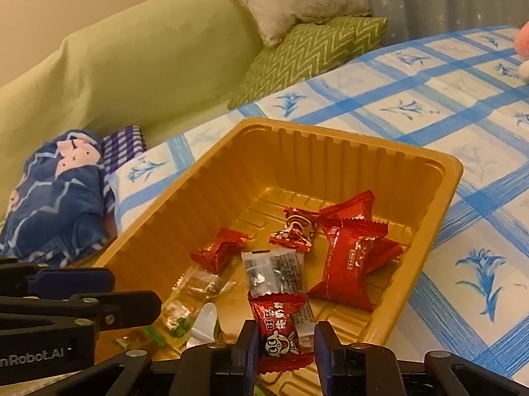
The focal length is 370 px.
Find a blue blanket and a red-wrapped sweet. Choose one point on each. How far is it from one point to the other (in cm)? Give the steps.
Blue blanket: pixel (55, 207), depth ≈ 74.9 cm
Red-wrapped sweet: pixel (351, 240), depth ≈ 24.8 cm
Difference in the image plane ≈ 60.7 cm
Depth difference = 74.9 - 24.8 = 50.1 cm
Total distance = √(difference in the image plane² + depth difference²) = √(60.7² + 50.1²) = 78.7 cm
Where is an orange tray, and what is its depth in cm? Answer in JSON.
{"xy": [267, 165], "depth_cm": 35.6}
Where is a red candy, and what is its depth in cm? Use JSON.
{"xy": [280, 353], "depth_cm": 13.3}
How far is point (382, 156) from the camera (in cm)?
28.2
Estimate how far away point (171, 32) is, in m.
1.025
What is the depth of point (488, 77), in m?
0.447
